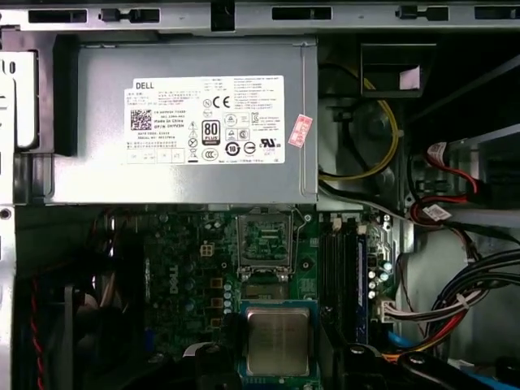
Prompt: If the image were displayed upside down on a monitor, which of the cpu or the dark square socket would a viewer see further up the screen?
Response: the cpu

Prompt: In a depth image where larger numbers mean farther from the camera, which would have the smaller value, the dark square socket or the cpu?
Response: the cpu

Prompt: If your eyes travel down the frame, which of the cpu or the dark square socket is the final one they meet?
Response: the cpu

Prompt: In a camera coordinate system whose z axis points into the scene, would the cpu sit at a higher z than the dark square socket?
Response: no

